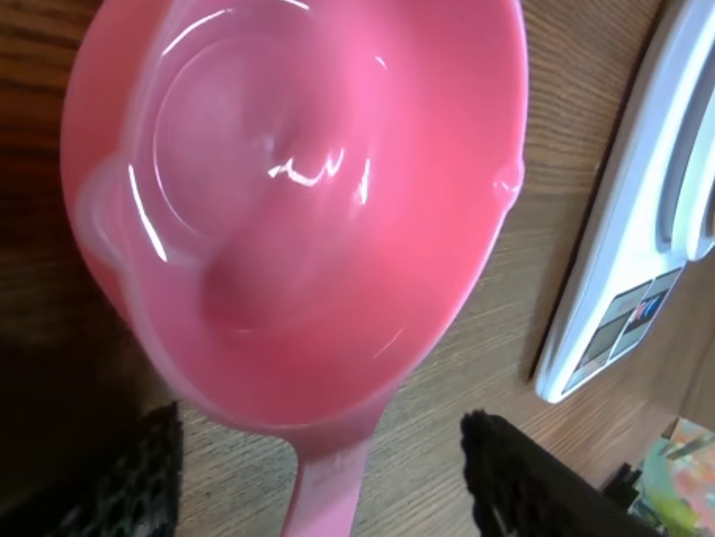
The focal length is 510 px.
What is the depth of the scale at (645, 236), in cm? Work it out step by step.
Physical size ≈ 4.3 cm
Opposite edges: (609, 161), (712, 199)
Size in pixels = √((712 − 609)² + (199 − 161)²) = 110 px
Distance = focal length × physical size ÷ size in pixels = 510 × 4.3 ÷ 110 = 19.9 cm
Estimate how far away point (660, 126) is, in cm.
19.7
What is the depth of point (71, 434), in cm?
8.6
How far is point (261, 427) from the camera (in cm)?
6.7
